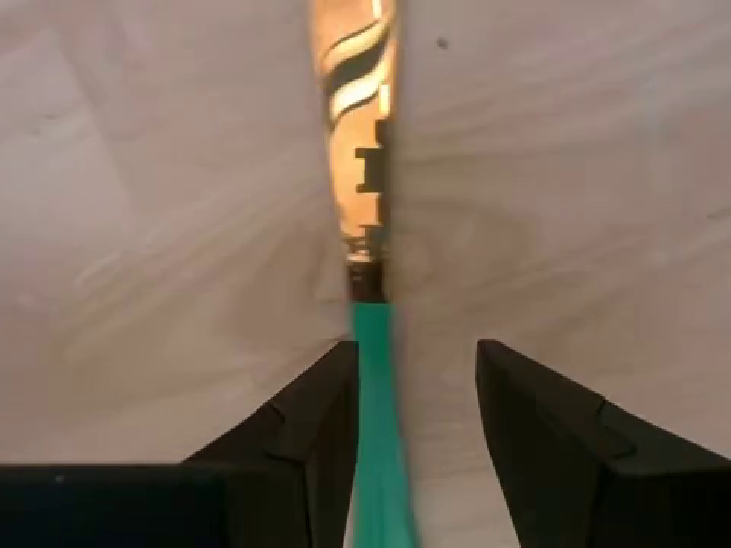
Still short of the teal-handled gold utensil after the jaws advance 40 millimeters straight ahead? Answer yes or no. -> no
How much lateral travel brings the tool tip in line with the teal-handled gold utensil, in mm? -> left: 11
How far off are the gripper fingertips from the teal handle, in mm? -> 52
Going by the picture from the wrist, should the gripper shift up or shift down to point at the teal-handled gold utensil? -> up
